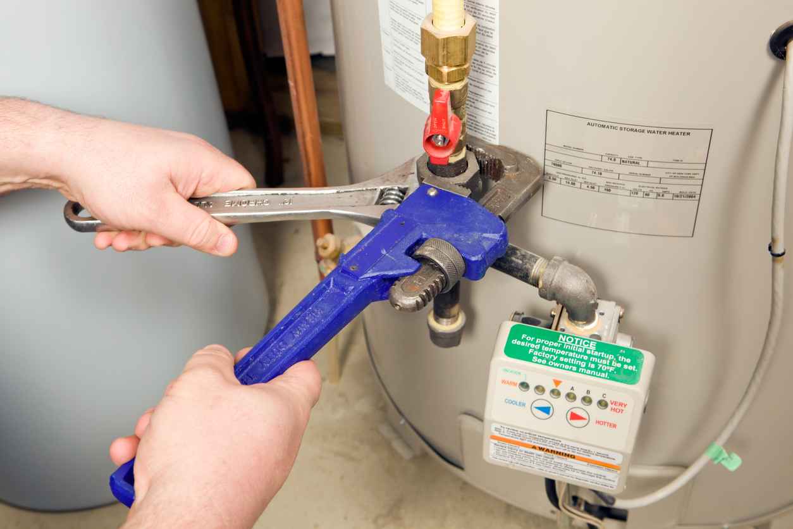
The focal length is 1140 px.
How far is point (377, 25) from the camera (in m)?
0.858
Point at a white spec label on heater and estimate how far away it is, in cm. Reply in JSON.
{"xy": [623, 175], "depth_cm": 79.0}
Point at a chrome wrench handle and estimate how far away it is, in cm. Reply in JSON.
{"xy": [289, 202], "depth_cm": 85.4}
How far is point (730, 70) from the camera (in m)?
0.720
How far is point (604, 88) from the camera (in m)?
0.752
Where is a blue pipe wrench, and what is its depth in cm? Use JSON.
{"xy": [383, 265], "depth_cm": 77.8}
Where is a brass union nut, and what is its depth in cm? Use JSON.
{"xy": [448, 43], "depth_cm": 74.3}
